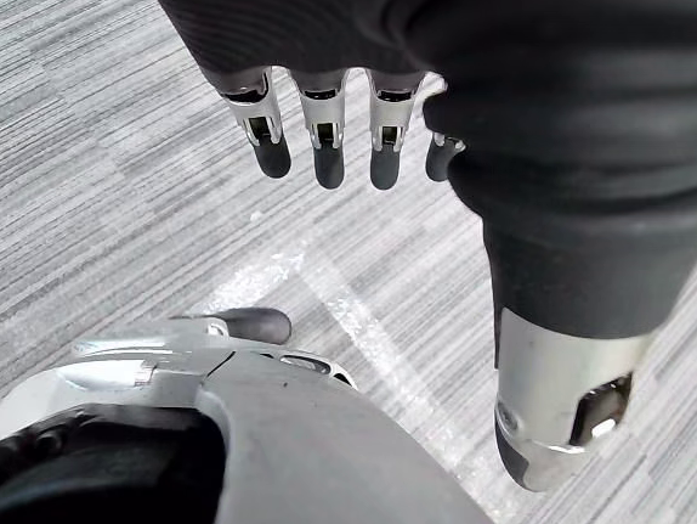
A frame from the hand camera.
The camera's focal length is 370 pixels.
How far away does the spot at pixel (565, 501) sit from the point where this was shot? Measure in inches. About 25.1 inches.
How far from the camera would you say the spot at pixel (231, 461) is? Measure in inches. Looks like 4.1 inches.
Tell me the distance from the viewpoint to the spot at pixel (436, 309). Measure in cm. Roughly 62.1 centimetres from the viewpoint.
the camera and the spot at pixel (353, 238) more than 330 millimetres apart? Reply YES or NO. YES
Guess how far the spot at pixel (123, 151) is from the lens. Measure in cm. Close to 55.3 centimetres.
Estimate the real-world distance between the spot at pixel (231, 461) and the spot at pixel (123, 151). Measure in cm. Roughly 57.5 centimetres.
